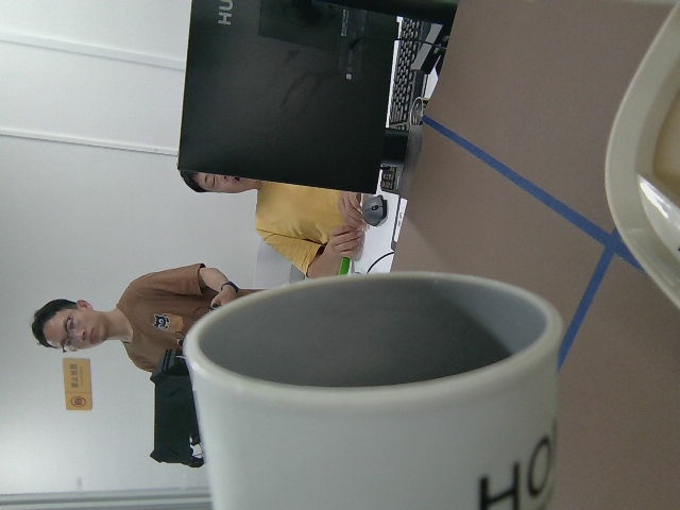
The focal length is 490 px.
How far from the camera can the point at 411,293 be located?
149 mm

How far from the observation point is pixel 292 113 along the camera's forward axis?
2.489ft

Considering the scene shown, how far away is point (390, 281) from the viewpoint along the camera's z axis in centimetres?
15.0

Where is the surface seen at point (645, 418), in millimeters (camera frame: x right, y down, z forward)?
(203, 110, 326)

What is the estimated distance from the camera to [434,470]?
8.1cm

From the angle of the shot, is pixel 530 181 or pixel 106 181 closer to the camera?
pixel 530 181

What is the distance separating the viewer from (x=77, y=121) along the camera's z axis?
2.38 metres

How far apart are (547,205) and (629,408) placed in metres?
0.18

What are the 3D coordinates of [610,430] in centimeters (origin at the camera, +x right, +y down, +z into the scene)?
(19.4, 12.8, 35.4)

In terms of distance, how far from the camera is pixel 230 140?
73.9 cm

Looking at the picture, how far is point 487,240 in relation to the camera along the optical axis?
1.750ft

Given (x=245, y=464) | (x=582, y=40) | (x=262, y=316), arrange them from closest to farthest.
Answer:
(x=245, y=464), (x=262, y=316), (x=582, y=40)

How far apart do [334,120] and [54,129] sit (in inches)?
84.38

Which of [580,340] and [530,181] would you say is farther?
[530,181]

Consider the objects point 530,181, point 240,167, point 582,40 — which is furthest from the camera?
point 240,167

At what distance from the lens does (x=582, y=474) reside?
1.233 ft

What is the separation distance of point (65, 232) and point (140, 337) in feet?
3.08

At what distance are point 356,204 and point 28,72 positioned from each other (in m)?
1.90

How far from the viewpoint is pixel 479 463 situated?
0.275ft

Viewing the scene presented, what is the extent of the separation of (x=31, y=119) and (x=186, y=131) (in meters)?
2.09

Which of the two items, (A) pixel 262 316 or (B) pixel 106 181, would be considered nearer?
(A) pixel 262 316

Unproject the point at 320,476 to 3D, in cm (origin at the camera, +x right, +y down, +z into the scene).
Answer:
(-0.4, 3.7, 8.2)

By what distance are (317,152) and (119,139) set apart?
203.1 centimetres
